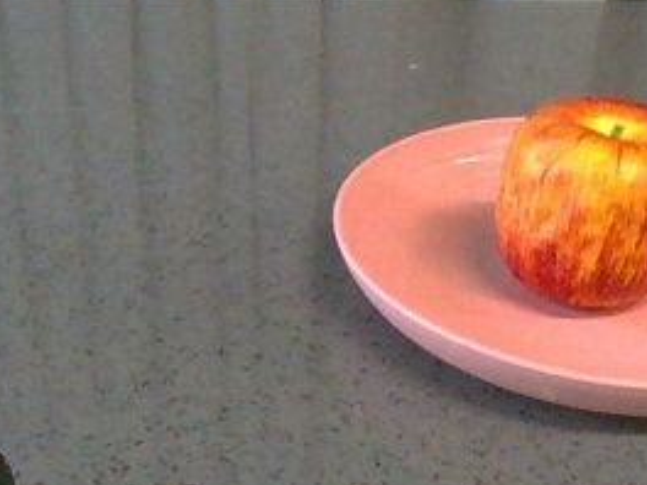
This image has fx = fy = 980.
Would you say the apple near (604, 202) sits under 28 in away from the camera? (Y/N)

Y.

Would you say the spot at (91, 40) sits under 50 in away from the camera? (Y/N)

Y.

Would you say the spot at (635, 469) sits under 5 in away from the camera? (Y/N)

N.

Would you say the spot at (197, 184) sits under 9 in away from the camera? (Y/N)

N.

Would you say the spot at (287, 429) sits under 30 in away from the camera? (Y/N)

Y.

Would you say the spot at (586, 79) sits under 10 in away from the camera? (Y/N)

N.

